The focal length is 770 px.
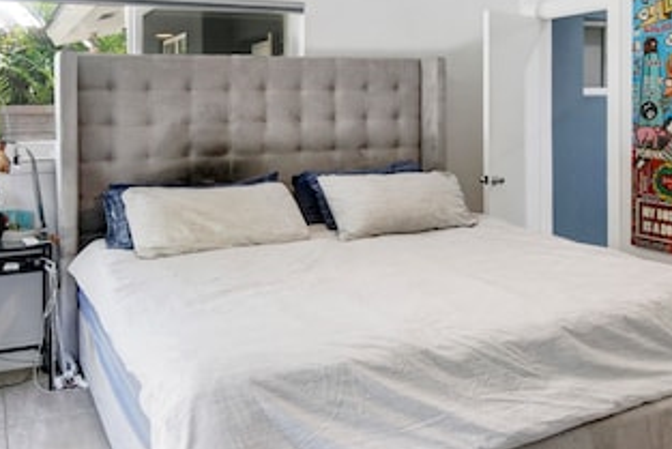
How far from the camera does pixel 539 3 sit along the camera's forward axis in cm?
514

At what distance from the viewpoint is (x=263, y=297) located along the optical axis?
8.52ft

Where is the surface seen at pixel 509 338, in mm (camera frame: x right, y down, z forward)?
(509, 335, 2267)

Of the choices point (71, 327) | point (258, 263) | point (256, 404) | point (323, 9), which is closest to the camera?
point (256, 404)

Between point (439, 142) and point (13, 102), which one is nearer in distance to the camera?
point (13, 102)

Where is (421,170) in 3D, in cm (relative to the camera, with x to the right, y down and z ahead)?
(52, -32, 468)

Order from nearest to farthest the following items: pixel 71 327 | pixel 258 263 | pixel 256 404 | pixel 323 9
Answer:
pixel 256 404 → pixel 258 263 → pixel 71 327 → pixel 323 9

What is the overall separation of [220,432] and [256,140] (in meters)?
2.75

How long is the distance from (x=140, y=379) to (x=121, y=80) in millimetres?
2283

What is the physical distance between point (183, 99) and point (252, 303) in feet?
6.55

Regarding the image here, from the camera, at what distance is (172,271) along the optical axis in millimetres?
3045

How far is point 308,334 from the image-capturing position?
2.16 m

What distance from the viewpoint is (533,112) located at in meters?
5.20

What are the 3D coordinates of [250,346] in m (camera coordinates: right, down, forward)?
(-0.23, 0.33, 2.03)

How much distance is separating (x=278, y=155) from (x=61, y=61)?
127 centimetres

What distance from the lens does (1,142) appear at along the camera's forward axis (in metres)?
3.87

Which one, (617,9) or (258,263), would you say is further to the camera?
(617,9)

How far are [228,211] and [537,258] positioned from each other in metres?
1.43

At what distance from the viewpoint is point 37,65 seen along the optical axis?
4122 mm

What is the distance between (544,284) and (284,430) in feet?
4.13

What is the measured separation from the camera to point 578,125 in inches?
233

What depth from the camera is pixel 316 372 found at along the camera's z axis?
77.3 inches

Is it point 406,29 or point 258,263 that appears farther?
point 406,29
